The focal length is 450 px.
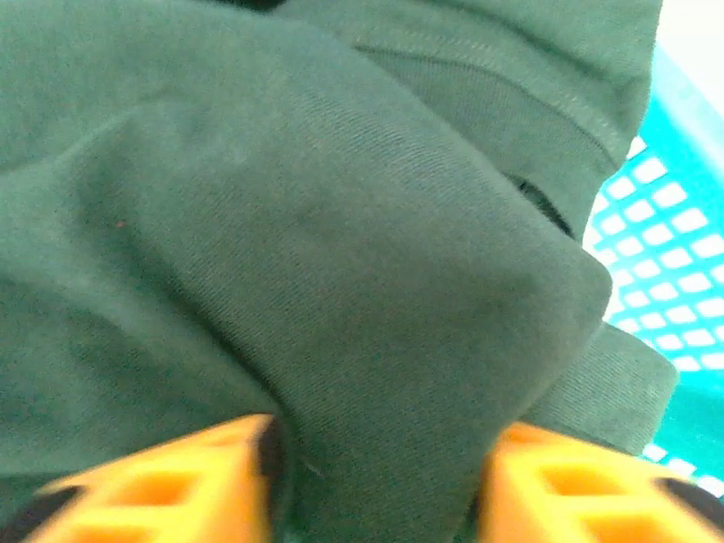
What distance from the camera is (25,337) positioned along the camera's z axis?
90 mm

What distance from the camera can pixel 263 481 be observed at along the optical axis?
78mm

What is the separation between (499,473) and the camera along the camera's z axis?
7.3 cm

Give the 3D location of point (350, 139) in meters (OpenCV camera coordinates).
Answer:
(-0.002, -0.023, 0.077)

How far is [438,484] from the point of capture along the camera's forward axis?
0.075 metres

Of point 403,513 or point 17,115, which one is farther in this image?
point 17,115

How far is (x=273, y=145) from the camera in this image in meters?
0.079

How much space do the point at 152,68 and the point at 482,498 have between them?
0.355 feet

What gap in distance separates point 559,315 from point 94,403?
8.9cm

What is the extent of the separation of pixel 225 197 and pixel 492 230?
0.047 meters

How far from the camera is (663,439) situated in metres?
0.213

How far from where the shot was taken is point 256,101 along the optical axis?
82 millimetres

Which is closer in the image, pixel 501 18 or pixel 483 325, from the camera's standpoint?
pixel 483 325

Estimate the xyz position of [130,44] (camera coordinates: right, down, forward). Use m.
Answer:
(-0.048, -0.047, 0.092)

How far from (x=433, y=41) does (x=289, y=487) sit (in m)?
0.097

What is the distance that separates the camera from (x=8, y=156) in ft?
0.317

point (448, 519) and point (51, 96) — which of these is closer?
point (448, 519)

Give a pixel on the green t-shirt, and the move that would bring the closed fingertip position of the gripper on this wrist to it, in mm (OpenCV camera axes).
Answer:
(283,226), offset (-15, -43, -15)
